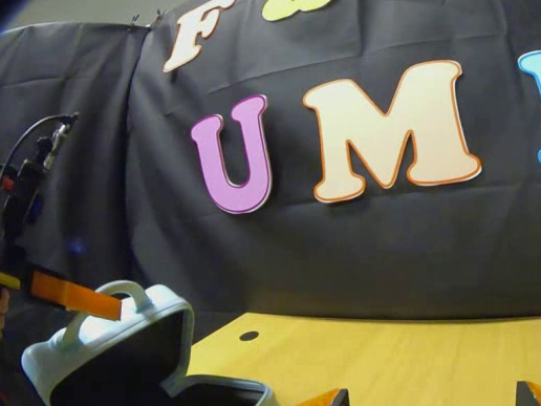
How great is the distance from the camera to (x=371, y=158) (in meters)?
0.687

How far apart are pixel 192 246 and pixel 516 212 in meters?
0.897

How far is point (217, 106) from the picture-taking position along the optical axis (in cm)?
92.9

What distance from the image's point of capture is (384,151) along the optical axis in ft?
2.200

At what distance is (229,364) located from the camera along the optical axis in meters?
0.713

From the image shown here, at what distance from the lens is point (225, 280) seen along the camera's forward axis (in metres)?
0.982

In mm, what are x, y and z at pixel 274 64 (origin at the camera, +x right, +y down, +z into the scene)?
(-29, -406, 825)

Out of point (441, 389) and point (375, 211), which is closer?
point (441, 389)

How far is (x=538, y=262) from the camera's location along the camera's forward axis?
1.645 feet

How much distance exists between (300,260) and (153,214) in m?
0.590

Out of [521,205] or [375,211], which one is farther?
[375,211]

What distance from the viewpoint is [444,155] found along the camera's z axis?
1.970 feet

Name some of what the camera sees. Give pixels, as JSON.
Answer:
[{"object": "small white hard-shell suitcase", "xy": [117, 365]}]

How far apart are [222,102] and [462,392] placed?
0.956 meters

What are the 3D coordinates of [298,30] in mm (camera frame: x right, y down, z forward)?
(14, -512, 791)

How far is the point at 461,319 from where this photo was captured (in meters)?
0.611

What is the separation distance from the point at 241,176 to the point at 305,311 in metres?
0.430

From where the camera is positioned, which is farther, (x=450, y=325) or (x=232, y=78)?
(x=232, y=78)
